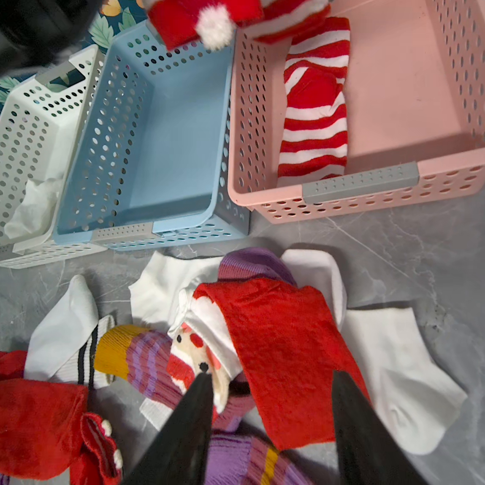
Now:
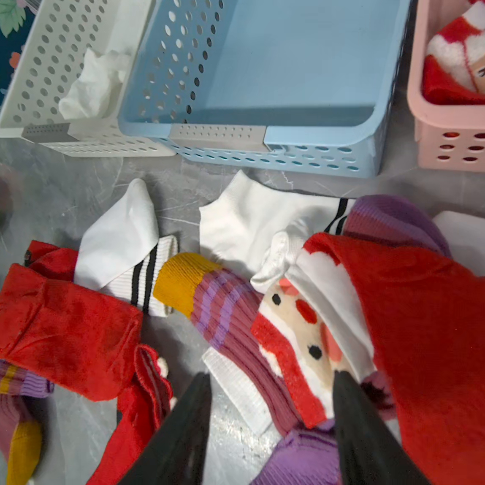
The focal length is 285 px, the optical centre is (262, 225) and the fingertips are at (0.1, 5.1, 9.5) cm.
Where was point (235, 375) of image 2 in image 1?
[165, 414]
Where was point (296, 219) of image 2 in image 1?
[194, 278]
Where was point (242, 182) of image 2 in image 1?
[158, 260]
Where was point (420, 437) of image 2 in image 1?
[266, 401]
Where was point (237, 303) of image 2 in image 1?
[158, 352]
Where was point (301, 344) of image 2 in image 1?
[196, 365]
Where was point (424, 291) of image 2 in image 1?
[264, 305]
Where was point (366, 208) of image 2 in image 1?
[229, 260]
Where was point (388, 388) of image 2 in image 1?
[246, 376]
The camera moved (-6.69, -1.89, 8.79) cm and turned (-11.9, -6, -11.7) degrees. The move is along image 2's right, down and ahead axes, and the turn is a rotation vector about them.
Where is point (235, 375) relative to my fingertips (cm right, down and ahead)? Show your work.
In image 1: (165, 414)
Lens distortion: small
Without the rotation = (165, 414) rotated by (11.9, 6, 11.7) degrees = (179, 317)
Disparity in y = 317 − 375 = -58 px
Pixels from centre = 317 − 225 = 92 px
Depth = (focal length × move down − pixels from centre × move ahead) ÷ disparity = (285 × (-1.89) − 92 × 8.79) ÷ (-58) = (-538.65 − 808.68) ÷ (-58) = -1347.33 ÷ (-58) = 23.2 cm
Right of the camera ≈ -2.3 cm
Down from the camera ≈ 11.5 cm
From the fingertips = (right, down, depth) − fingertips = (-2.3, 11.5, 23.2) − (0.1, 5.1, 9.5) = (-2.4, 6.4, 13.7) cm
Between the fingers? no
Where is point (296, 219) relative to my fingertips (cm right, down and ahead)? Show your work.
In image 1: (194, 278)
Lens distortion: small
Without the rotation = (194, 278) rotated by (11.9, 6, 11.7) degrees = (222, 207)
Disparity in x = 222 − 296 = -74 px
Pixels from centre = 222 − 262 = -40 px
Depth = (focal length × move right − pixels from centre × move ahead) ÷ disparity = (285 × (-6.69) − (-40) × 8.79) ÷ (-74) = (-1906.65 − (-351.6)) ÷ (-74) = -1555.05 ÷ (-74) = 21.0 cm
Right of the camera = (x − centre x) × depth ÷ focal length = (296 − 262) × 21.0 ÷ 285 = 2.5 cm
Down from the camera = (y − centre y) × depth ÷ focal length = (219 − 225) × 21.0 ÷ 285 = -0.4 cm
From the fingertips = (right, down, depth) − fingertips = (2.5, -0.4, 21.0) − (0.1, 5.1, 9.5) = (2.4, -5.5, 11.5) cm
Between the fingers? no
